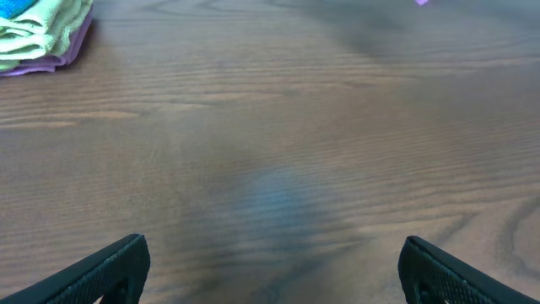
Prompt: Please say if the cloth near (45, 63) is on the left or right of the tool.
a. left
b. right
Response: a. left

Prompt: How far ahead, along the approach direction, is the cloth near (45, 63) from the gripper fingers?
a. 1113 mm
b. 415 mm
c. 253 mm
d. 680 mm
Response: c. 253 mm

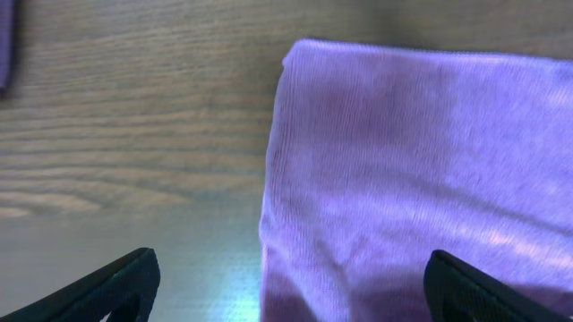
Prompt: Please say if the cloth near (421, 151) is on the left or right of the tool.
a. left
b. right
Response: b. right

Prompt: How far ahead, along the approach direction, is the cloth near (421, 151) from the gripper fingers?
a. 428 mm
b. 222 mm
c. 827 mm
d. 115 mm
Response: d. 115 mm

